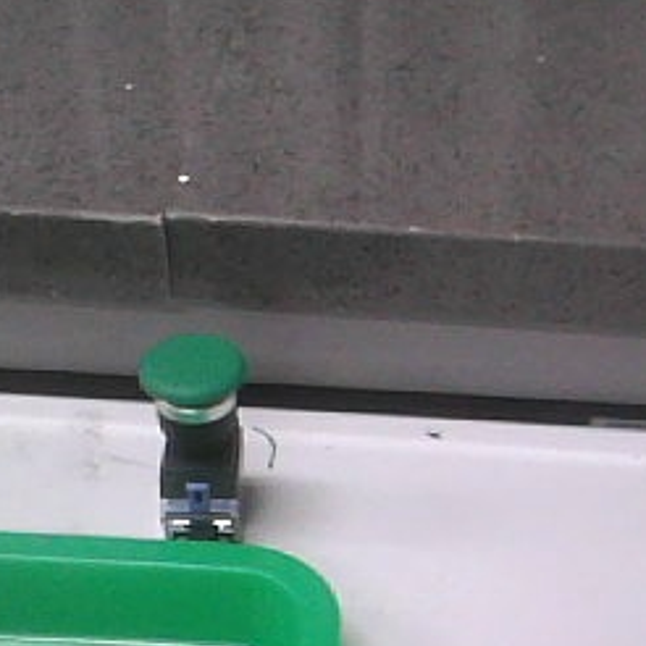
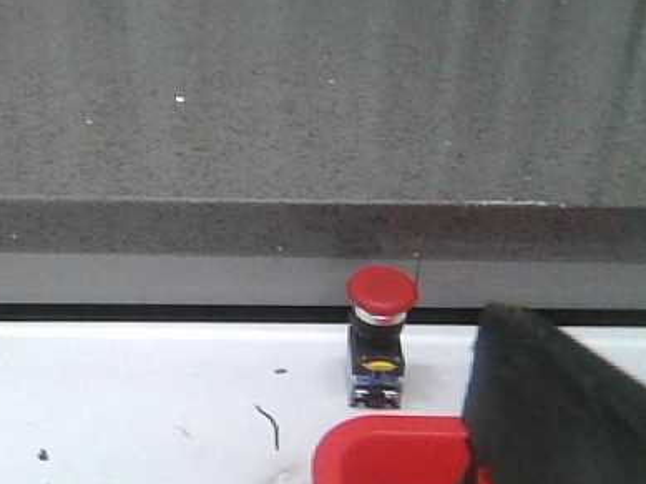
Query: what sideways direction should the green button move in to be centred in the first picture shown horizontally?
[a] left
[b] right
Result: b
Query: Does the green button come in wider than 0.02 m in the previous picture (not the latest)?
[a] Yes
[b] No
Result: a
